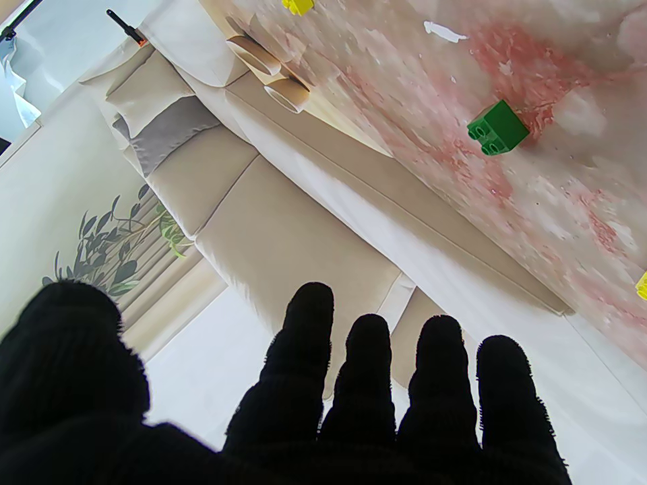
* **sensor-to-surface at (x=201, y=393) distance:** 61.1 centimetres.
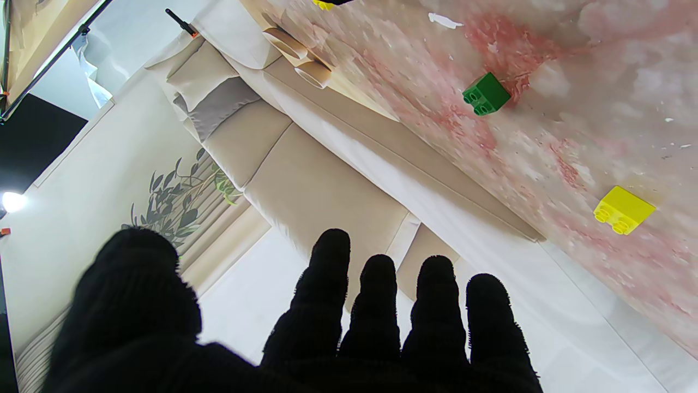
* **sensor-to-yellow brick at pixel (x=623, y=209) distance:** 24.5 centimetres.
